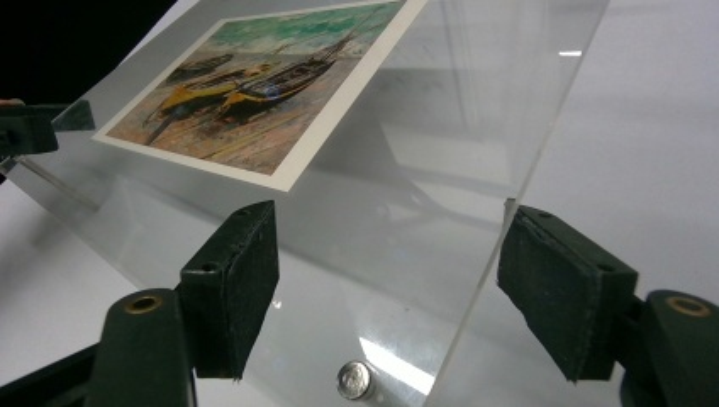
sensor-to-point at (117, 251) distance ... 0.259 m.
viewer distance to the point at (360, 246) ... 0.175 m.
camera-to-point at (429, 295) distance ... 0.149 m.
